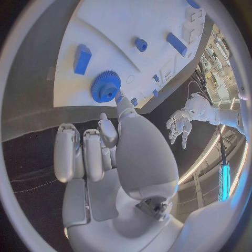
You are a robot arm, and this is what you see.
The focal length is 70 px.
Tell me the distance between the camera and pixel (178, 70).
8.7 inches.
How much further from the lens than pixel (137, 77) is pixel (170, 91)?
12.0 inches.
Compute the depth of the blue gear seen at (105, 87) in camera coordinates.
4.3 inches.
